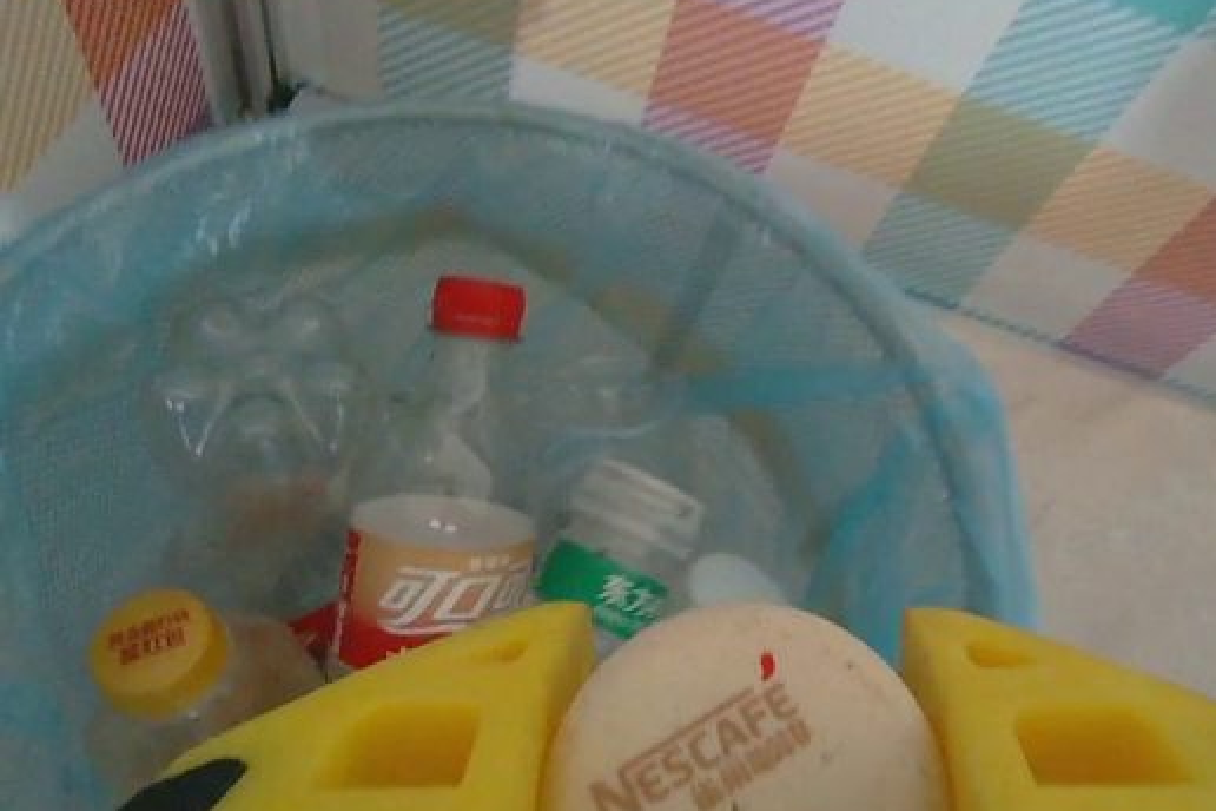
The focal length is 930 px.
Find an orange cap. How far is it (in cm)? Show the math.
Location: (159, 649)
Edge pixels: (115, 610), (202, 697)
Apparent span = sqrt((202 - 115)**2 + (697 - 610)**2) = 123 px
True span ~ 3.3 cm
Distance = focal length * true span / apparent span = 930 * 3.3 / 123 = 25.0 cm
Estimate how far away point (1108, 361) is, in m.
0.71
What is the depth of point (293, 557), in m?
0.30
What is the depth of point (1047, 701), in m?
0.07
